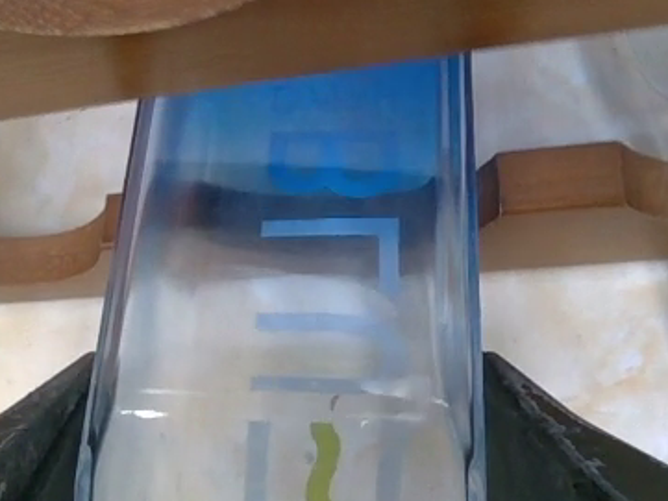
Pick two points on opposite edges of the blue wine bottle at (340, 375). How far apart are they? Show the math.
Real size ≈ 6.0 cm
Edges: (95, 375), (478, 375)
Size in pixels = 478 − 95 = 383 px
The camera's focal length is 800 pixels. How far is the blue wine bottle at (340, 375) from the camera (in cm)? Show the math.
Depth = focal length × real size ÷ size in pixels = 800 × 6.0 ÷ 383 = 12.5 cm
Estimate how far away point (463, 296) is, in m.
0.123
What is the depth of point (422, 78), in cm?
13.7
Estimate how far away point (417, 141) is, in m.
0.133
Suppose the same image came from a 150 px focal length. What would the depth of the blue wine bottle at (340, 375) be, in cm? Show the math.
Depth = focal length × real size ÷ size in pixels = 150 × 6.0 ÷ 383 = 2.3 cm
